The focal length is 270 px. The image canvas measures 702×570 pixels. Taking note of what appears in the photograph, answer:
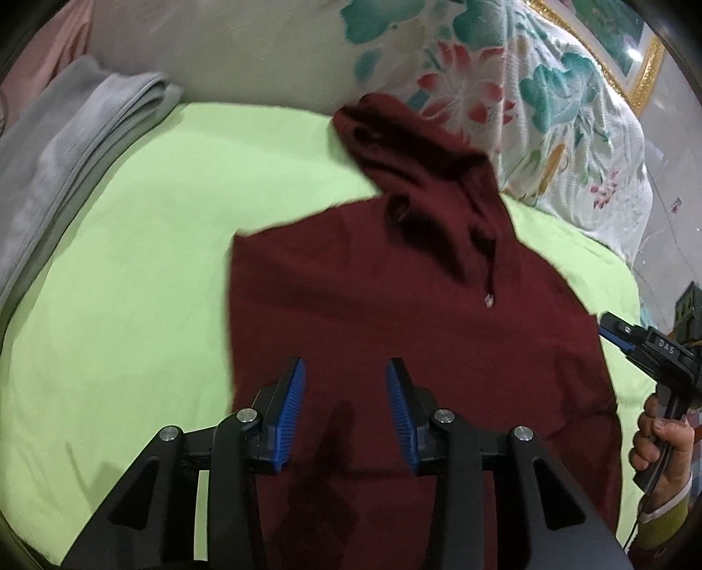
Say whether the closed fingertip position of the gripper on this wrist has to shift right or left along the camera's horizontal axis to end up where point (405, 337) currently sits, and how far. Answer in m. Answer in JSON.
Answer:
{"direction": "right", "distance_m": 0.040}

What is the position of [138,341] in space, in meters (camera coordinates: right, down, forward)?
(-0.130, 0.028, 0.133)

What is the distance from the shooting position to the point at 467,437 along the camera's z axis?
2.57 inches

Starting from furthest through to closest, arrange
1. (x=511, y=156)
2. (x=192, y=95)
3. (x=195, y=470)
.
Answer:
(x=511, y=156), (x=192, y=95), (x=195, y=470)

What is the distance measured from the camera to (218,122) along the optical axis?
9.82 inches

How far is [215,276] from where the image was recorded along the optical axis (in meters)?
0.174

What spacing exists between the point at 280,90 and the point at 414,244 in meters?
0.274

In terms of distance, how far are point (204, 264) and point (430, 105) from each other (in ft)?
1.106

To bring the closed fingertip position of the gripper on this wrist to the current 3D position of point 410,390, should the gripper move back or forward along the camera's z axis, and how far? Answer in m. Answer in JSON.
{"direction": "back", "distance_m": 0.038}

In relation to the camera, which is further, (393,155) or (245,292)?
(393,155)

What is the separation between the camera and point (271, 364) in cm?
14.8

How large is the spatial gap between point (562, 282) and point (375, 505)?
366mm

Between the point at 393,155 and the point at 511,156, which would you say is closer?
the point at 393,155

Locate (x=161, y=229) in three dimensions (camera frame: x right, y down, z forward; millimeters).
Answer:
(-146, -54, 175)

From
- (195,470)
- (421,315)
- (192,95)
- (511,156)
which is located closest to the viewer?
(195,470)

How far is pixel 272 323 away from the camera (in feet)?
0.532

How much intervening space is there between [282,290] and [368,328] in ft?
0.199

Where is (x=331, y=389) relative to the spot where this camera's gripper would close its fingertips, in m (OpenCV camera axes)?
(-0.008, 0.018, 0.020)

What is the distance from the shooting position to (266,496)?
4.33 inches

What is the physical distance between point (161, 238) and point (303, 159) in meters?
0.163

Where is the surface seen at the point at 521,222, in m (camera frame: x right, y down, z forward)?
(0.277, -0.120, 0.358)

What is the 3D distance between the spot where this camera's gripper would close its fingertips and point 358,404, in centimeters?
3.4

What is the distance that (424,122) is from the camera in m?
0.278

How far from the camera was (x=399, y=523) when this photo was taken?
115 millimetres

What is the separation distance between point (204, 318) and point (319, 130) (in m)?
0.259

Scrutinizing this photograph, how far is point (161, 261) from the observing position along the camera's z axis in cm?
16.4

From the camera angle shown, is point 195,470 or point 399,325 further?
point 399,325
